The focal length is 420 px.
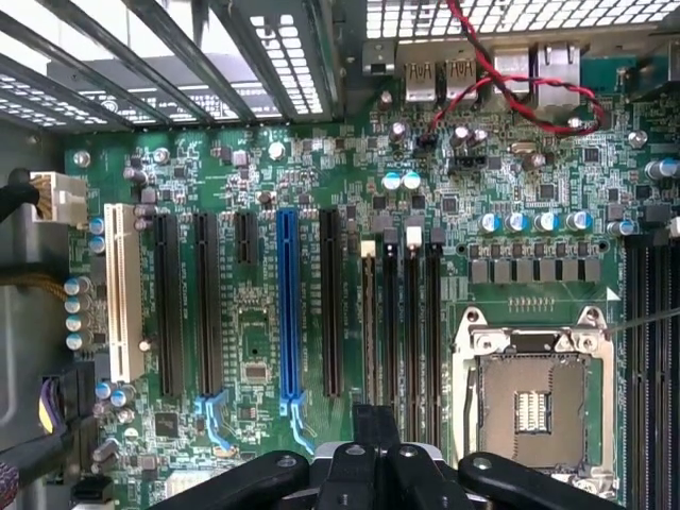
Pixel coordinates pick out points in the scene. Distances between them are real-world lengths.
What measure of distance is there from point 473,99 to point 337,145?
65 millimetres

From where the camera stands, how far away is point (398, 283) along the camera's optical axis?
20.3 cm

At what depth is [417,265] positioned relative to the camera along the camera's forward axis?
198mm

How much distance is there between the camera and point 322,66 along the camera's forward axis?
5.59 inches

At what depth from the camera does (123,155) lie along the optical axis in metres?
0.211

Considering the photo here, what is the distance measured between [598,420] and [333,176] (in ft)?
0.573

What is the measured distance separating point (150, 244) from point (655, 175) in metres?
0.246

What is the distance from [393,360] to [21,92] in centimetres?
19.1

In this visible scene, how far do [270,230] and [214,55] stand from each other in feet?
0.293

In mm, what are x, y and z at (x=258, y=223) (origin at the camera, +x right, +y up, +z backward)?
(-40, 18, -208)

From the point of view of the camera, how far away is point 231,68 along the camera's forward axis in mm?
146

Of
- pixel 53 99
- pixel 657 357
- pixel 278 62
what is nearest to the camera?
pixel 278 62

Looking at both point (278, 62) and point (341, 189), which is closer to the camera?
point (278, 62)

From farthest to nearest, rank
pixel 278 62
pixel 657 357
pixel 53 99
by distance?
pixel 657 357, pixel 53 99, pixel 278 62

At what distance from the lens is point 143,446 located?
0.706ft

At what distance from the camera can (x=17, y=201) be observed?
160 millimetres

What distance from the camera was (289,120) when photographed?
0.203 meters

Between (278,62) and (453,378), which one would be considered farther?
(453,378)

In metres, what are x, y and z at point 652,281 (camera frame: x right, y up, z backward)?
(0.146, -0.010, -0.193)

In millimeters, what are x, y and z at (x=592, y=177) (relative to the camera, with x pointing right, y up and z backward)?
(120, 39, -197)

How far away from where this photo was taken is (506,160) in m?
0.200

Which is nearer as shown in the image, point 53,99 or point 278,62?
point 278,62

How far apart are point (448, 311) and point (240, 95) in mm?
136
